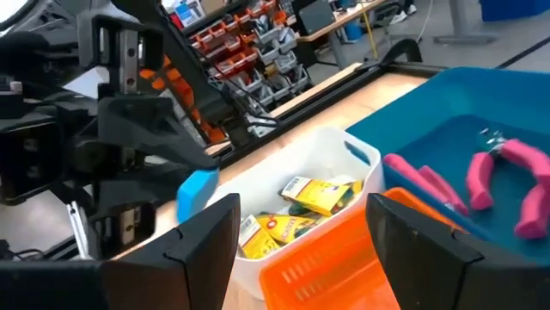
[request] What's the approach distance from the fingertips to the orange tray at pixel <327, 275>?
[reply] 107 millimetres.
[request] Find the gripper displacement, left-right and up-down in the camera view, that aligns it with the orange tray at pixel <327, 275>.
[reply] Right by 38 millimetres; down by 138 millimetres.
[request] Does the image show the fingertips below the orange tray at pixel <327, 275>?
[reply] No.
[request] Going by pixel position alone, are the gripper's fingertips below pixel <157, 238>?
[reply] No.
